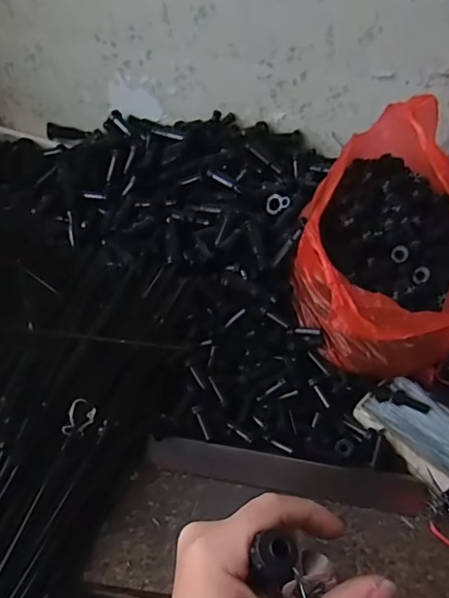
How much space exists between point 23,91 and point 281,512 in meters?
0.808

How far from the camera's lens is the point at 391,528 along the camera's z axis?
48.4 cm

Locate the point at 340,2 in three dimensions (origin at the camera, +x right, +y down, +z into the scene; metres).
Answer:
(0.144, -0.369, 0.739)

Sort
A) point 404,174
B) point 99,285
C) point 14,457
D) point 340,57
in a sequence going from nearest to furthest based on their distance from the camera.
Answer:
1. point 14,457
2. point 99,285
3. point 404,174
4. point 340,57

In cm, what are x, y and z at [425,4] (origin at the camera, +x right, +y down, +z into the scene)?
(25.0, -35.9, 73.2)

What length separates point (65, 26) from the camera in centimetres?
77.8

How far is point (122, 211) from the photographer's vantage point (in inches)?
29.20

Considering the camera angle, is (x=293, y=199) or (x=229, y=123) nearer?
(x=293, y=199)

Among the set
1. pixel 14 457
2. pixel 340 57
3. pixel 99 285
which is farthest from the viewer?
pixel 340 57

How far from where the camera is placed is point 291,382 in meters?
0.555

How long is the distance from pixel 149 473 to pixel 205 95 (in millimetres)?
575

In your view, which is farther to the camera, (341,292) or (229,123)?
(229,123)

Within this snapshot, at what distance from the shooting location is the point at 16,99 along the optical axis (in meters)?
0.836

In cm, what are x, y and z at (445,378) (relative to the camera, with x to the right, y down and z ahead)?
(24.6, 9.5, 57.5)

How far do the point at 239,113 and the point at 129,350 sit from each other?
0.462 m

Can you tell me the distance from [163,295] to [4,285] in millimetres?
171

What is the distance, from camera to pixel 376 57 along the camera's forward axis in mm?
769

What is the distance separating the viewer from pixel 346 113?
81.7 cm

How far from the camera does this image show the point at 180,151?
0.790 m

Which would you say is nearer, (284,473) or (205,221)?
(284,473)

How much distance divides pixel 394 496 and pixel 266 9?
2.093 feet

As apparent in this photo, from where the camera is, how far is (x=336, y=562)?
44.8 cm

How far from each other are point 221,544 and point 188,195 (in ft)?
1.936
